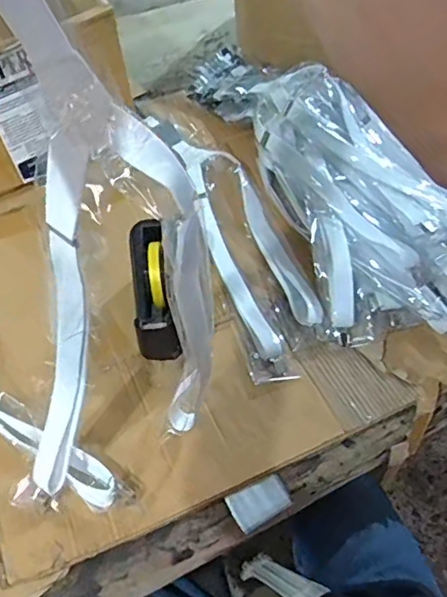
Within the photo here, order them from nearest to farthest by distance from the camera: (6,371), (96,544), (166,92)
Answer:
(96,544)
(6,371)
(166,92)

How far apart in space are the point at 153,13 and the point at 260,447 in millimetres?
1095

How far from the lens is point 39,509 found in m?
0.579

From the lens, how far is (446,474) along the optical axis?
1.407 meters

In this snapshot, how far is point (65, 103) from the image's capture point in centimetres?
33.2

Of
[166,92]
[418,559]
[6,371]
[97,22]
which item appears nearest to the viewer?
[418,559]

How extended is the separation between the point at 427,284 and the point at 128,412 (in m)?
0.437

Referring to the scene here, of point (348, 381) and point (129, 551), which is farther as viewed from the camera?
point (348, 381)

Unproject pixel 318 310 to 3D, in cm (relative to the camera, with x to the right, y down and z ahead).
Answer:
(12.9, 1.6, 72.2)

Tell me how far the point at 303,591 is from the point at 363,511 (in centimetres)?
14.2

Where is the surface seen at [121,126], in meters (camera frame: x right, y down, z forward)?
(-0.065, -0.110, 0.346)

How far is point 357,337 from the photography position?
0.709 metres

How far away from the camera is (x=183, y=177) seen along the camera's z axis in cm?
37.1

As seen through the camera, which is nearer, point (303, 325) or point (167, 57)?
point (303, 325)

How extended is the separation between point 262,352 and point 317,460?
0.509 ft

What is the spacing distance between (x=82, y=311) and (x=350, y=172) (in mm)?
486

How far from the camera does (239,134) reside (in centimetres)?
96.8

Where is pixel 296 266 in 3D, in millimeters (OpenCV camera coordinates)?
(108, -46, 787)

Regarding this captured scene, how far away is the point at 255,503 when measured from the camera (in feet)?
1.936

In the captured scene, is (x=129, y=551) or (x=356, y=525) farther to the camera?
(x=356, y=525)

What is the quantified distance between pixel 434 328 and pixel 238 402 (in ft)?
0.896

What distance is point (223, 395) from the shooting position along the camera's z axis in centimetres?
67.2

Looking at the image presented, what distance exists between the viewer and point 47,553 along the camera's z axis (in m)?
0.546
